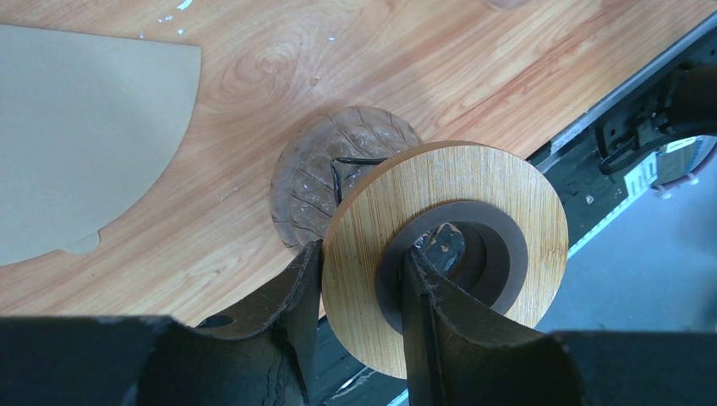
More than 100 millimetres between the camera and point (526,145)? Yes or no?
yes
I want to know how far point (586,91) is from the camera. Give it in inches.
Looks like 12.4 inches.
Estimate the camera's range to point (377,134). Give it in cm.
The depth is 22.2 centimetres.
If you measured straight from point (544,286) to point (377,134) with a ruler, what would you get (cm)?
Around 12.4 centimetres.
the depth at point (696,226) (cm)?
The camera is 46.0 centimetres from point (696,226).
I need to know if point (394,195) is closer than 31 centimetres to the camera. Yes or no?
yes
